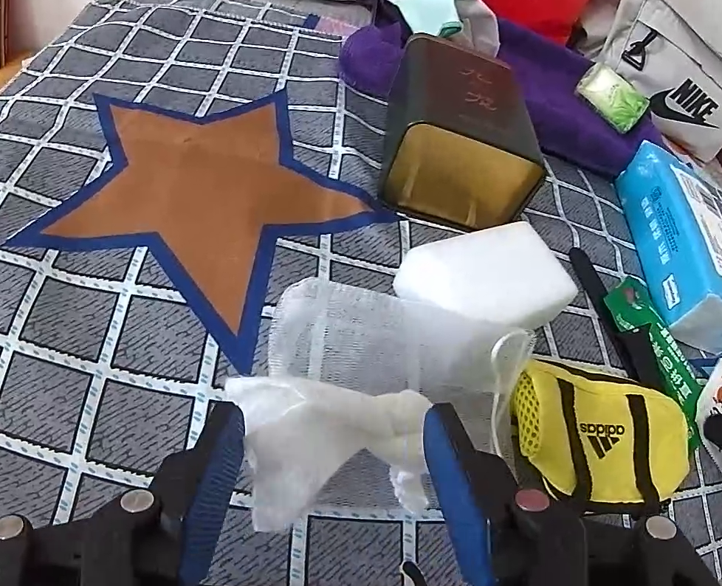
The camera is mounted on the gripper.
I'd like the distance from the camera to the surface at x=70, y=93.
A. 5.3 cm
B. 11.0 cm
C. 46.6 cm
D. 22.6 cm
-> D
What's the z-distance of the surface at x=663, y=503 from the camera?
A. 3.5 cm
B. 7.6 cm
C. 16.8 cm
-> C
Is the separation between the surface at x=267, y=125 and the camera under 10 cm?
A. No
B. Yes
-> A
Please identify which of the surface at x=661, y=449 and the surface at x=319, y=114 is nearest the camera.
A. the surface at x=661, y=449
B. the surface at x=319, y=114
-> A
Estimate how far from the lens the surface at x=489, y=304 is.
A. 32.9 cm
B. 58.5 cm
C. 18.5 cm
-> C
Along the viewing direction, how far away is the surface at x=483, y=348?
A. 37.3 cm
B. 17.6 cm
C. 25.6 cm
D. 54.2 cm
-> B
